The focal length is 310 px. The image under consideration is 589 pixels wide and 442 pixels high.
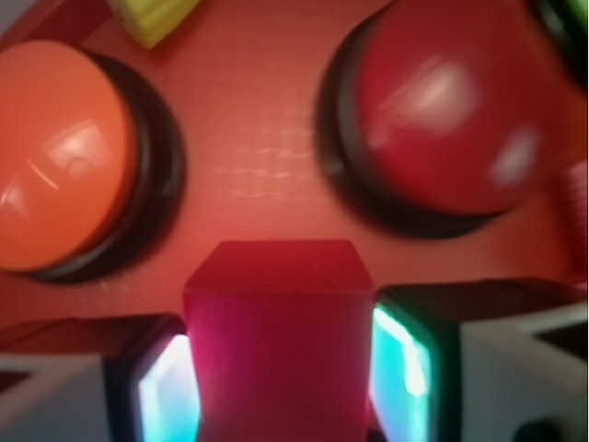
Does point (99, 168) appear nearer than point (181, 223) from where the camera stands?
Yes

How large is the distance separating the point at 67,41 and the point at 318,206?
0.388ft

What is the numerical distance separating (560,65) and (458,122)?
9.1 centimetres

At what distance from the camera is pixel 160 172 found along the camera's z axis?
0.099 m

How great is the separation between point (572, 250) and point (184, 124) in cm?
16.9

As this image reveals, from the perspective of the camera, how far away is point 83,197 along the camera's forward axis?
8.2cm

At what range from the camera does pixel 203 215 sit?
0.114 meters

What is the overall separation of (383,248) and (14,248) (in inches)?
4.81

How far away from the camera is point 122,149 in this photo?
0.269 feet

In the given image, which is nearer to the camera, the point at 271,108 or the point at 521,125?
the point at 521,125

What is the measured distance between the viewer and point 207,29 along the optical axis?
11.2cm

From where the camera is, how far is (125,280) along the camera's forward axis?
0.114 m

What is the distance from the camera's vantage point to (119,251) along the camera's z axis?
0.327ft

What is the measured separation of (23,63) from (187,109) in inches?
2.05

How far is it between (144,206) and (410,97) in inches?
3.36

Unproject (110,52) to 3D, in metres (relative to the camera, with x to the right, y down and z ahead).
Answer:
(-0.065, -0.067, 0.111)

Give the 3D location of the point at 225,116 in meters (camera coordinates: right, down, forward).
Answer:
(-0.020, -0.041, 0.113)

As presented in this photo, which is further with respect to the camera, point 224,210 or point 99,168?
point 224,210

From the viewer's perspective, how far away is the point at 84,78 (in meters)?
0.079

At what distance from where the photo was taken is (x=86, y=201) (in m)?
0.082

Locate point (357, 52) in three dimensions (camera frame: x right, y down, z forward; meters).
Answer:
(0.022, -0.049, 0.084)
